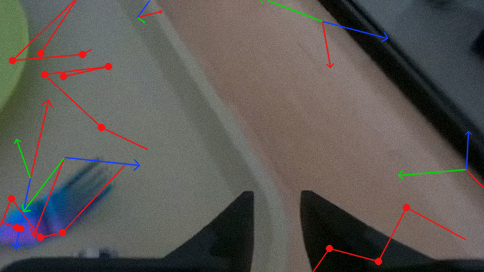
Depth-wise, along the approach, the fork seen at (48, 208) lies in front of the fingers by 2.2cm.
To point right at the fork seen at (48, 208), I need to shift 11.2cm left and 1.8cm down.
